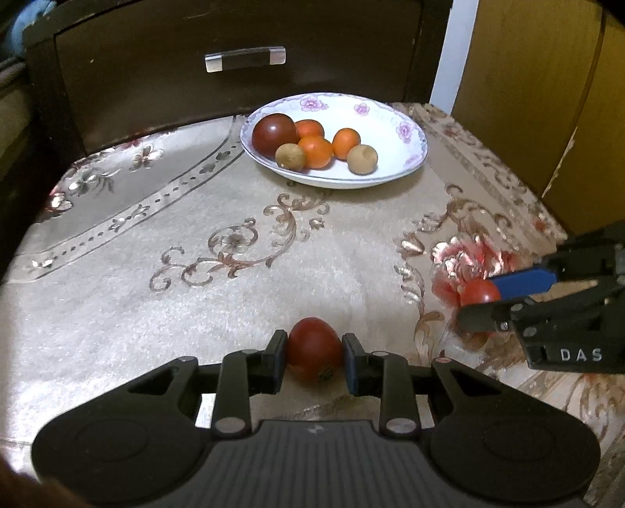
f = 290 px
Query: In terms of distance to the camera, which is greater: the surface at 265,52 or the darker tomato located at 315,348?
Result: surface at 265,52
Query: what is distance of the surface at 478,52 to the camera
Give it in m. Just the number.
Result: 0.606
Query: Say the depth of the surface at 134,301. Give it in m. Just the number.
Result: 0.172
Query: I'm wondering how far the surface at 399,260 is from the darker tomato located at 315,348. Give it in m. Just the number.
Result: 0.103
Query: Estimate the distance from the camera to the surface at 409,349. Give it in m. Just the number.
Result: 0.166
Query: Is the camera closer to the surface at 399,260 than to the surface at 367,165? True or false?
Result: true
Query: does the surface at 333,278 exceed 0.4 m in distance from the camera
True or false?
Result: false
